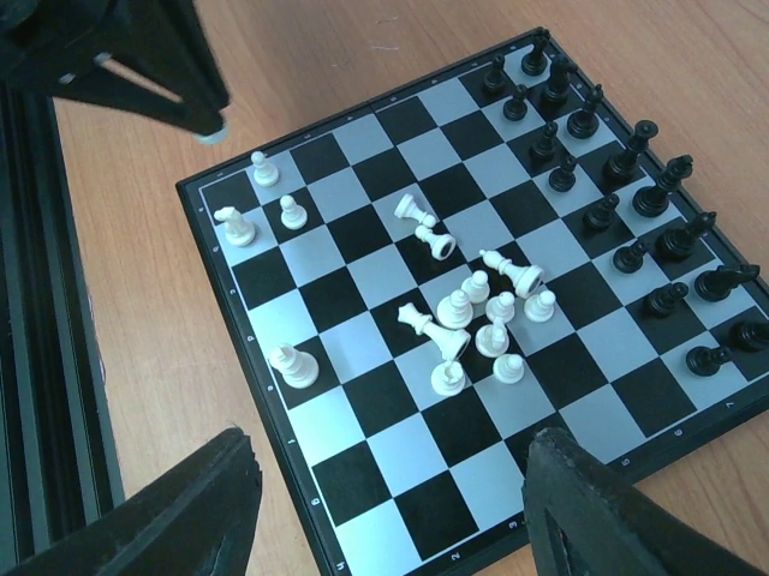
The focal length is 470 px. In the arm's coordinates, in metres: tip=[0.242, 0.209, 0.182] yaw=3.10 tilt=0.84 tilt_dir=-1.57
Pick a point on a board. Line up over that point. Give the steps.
Board: at (404, 474)
Spot straight below the gripper: (404, 469)
Offset right in the picture ≈ 0.000 m
Offset up in the picture ≈ -0.002 m
Picture right, in the arm's axes = (cos(yaw), sin(yaw)) = (cos(3.10), sin(3.10)) = (-0.999, 0.042)
Picture up, in the arm's axes = (-sin(yaw), cos(yaw)) = (-0.042, -0.999)
Move = offset right × picture right + offset up × picture up = 0.000 × (-0.999, 0.042) + (-0.002) × (-0.042, -0.999) = (0.000, 0.002) m
Goal = tip + move = (0.242, 0.209) + (0.000, 0.002) = (0.242, 0.211) m
Distance to move = √(0.000² + 0.002²) = 0.002 m
Lined up to begin with (within 0.02 m)? 0.002 < 0.02, so yes
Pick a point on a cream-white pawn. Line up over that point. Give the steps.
Cream-white pawn: at (238, 231)
Spot straight below the gripper: (404, 469)
Offset right in the picture ≈ -0.099 m
Offset up in the picture ≈ 0.132 m
Picture right, in the arm's axes = (cos(yaw), sin(yaw)) = (cos(3.10), sin(3.10)) = (-0.999, 0.042)
Picture up, in the arm's axes = (-sin(yaw), cos(yaw)) = (-0.042, -0.999)
Move = offset right × picture right + offset up × picture up = -0.099 × (-0.999, 0.042) + 0.132 × (-0.042, -0.999) = (0.093, -0.136) m
Goal = tip + move = (0.242, 0.209) + (0.093, -0.136) = (0.335, 0.073) m
Distance to move = √(0.093² + (-0.136)²) = 0.165 m
Lined up to begin with (within 0.02 m)? 0.165 ≥ 0.02, so no
